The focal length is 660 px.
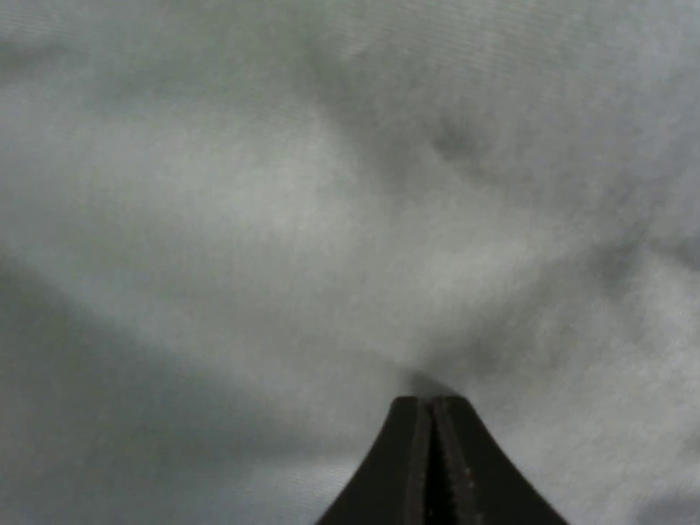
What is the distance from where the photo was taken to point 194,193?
0.110 m

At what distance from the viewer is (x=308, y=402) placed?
0.120 m

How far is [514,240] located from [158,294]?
62 millimetres

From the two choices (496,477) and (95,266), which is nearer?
(496,477)

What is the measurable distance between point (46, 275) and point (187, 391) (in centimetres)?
3.2

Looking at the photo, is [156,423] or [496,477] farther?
[156,423]

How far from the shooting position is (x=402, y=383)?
11.3 cm

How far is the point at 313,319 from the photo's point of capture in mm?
114

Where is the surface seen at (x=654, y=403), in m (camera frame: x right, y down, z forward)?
(0.050, 0.023, 0.106)

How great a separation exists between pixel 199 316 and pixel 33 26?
52mm

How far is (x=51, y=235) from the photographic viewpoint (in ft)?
0.393

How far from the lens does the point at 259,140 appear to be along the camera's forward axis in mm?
105

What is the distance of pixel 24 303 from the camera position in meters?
0.127

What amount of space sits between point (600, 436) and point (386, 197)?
55mm

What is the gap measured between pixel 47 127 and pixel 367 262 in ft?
0.184

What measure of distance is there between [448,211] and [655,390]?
0.045 metres

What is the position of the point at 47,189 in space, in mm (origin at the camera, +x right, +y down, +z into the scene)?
(-50, -12, 117)

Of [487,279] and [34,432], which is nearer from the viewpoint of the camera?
[487,279]

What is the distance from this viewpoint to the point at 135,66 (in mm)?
105

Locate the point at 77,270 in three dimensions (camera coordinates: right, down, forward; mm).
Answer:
(-47, 1, 121)

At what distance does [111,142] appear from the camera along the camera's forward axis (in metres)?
0.110
